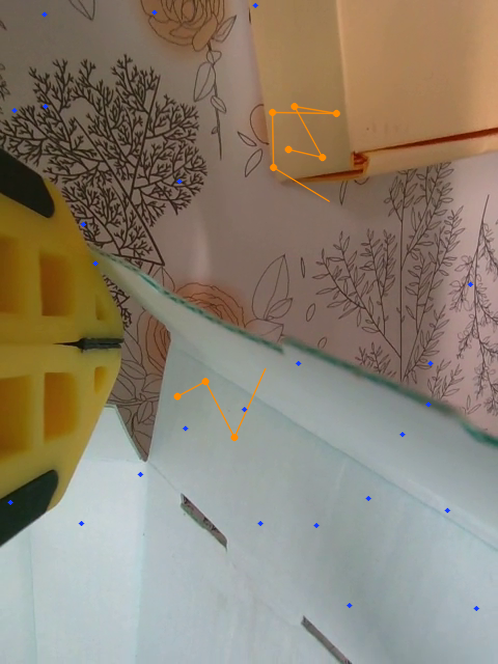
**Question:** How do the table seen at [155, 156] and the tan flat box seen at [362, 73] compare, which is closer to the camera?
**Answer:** The tan flat box.

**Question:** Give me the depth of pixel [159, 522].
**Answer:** 0.128 m.

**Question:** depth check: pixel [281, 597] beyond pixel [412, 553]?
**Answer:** Yes.

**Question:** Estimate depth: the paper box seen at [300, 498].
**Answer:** 0.081 m.

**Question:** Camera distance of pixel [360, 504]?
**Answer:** 0.071 m.

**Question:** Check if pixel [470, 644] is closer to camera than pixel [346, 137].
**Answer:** Yes.

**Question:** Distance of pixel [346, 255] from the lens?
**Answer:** 0.164 m.

